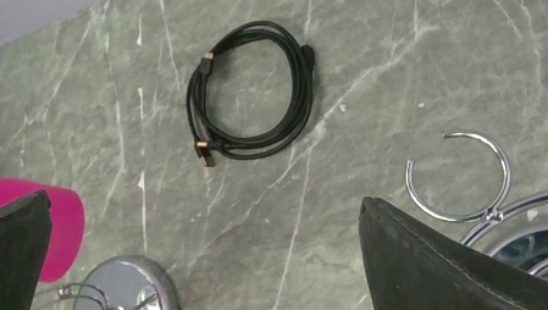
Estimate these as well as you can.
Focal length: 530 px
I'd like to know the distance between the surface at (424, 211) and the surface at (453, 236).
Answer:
Between the surface at (424, 211) and the surface at (453, 236), the distance is 3 cm.
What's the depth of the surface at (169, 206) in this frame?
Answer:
The distance from the camera to the surface at (169, 206) comes out to 62 cm.
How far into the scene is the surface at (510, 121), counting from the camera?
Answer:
The distance between the lens and the surface at (510, 121) is 48 cm.
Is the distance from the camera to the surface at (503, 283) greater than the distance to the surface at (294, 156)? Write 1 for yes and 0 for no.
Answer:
0
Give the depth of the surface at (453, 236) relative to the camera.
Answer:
From the lens, the surface at (453, 236) is about 48 cm away.
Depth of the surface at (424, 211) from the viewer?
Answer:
The surface at (424, 211) has a depth from the camera of 50 cm.
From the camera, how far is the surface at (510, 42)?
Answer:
Relative to the camera, the surface at (510, 42) sits at a depth of 50 cm.
